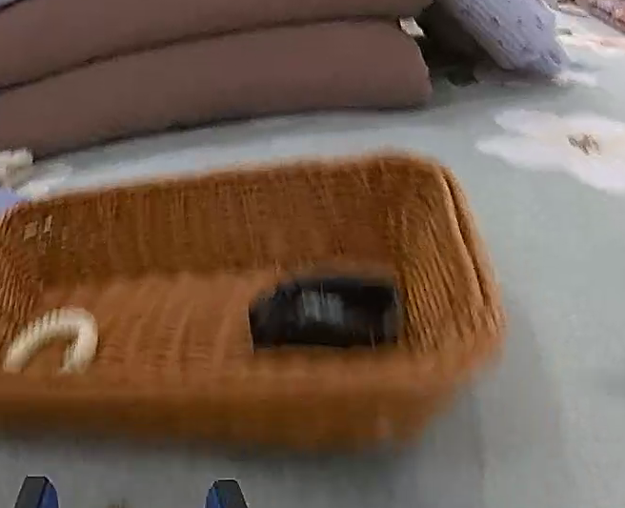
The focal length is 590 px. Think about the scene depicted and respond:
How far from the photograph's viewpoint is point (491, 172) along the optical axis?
46.3 cm

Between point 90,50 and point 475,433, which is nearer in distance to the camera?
point 475,433

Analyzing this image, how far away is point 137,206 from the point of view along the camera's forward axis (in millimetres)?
356

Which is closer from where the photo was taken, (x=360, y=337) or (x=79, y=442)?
(x=360, y=337)

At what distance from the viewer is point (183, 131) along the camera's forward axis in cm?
68.2

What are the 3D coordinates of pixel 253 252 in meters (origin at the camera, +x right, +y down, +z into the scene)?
(-0.035, -0.001, 0.354)

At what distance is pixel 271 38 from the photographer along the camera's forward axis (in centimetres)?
63.0

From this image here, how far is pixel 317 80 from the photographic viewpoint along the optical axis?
632 millimetres

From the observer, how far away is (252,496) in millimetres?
217

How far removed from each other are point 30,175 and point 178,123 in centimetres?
18.7

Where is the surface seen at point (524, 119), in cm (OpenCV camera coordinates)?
(22.7, -14.1, 57.3)

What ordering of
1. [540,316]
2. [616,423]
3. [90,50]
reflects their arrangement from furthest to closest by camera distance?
[90,50] > [540,316] > [616,423]

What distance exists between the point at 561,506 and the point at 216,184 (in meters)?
0.26

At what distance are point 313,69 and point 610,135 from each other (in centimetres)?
32.1

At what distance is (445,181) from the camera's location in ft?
0.98

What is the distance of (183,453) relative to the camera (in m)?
0.24

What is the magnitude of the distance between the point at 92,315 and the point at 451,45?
628mm

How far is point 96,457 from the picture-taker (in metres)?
0.24

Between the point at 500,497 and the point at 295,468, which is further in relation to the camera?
the point at 295,468

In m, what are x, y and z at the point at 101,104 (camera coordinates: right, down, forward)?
(-0.240, -0.184, 0.652)

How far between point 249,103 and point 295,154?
5.28 inches

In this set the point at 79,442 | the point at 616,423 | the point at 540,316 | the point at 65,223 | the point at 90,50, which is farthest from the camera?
the point at 90,50

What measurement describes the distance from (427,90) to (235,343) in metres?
0.45
